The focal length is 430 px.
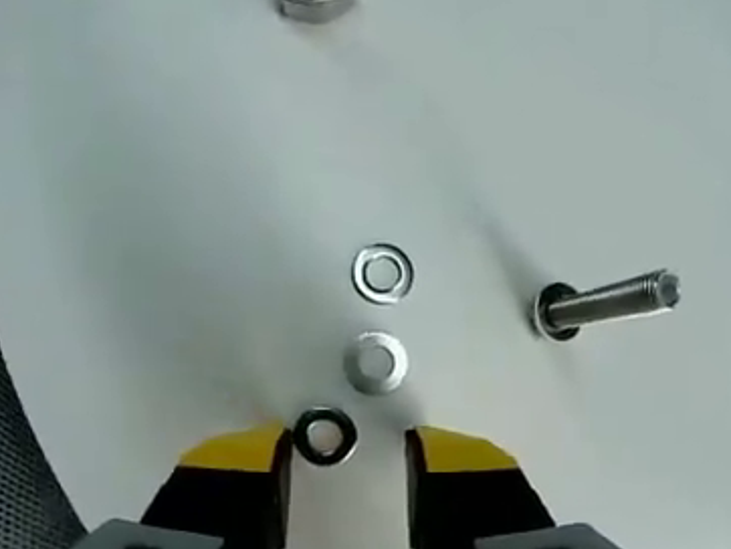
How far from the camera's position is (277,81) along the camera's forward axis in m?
0.149

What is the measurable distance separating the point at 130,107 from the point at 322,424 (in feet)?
0.460

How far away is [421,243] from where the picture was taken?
5.54 inches

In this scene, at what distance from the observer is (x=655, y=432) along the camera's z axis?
0.134 metres

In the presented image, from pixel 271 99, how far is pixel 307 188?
3.9 cm

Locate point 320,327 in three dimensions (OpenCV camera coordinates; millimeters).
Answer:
(-14, 17, 134)

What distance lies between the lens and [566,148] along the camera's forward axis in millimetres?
152

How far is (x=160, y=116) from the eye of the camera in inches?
5.64

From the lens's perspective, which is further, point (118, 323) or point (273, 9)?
point (273, 9)

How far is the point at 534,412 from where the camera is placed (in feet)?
0.437

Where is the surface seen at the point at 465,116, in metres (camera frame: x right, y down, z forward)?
(0.039, -0.059, 0.151)

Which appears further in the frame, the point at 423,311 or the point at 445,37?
the point at 445,37

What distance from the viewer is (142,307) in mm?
130

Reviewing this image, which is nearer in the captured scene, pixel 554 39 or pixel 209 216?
pixel 209 216

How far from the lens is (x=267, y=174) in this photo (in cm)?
14.2

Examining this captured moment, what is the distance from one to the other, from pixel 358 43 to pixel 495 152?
7.0cm

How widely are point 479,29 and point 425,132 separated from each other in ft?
0.208

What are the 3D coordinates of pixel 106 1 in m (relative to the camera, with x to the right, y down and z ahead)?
(-0.129, -0.138, 0.154)

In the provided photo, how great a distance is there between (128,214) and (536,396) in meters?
0.157

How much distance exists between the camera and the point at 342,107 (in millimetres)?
148

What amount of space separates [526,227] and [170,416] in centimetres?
13.8
